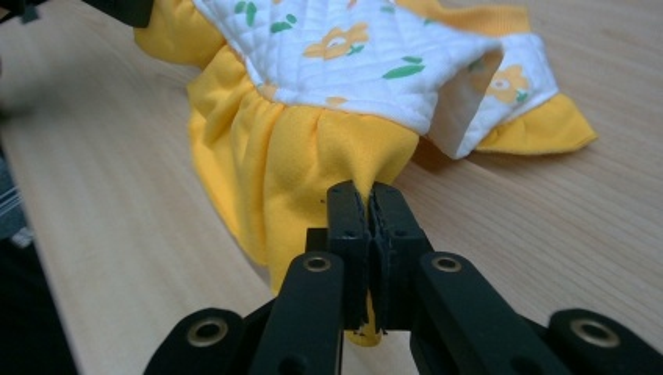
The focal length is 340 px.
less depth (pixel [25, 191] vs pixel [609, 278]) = pixel [609, 278]
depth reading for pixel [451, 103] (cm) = 15.3
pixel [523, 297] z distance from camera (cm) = 14.3
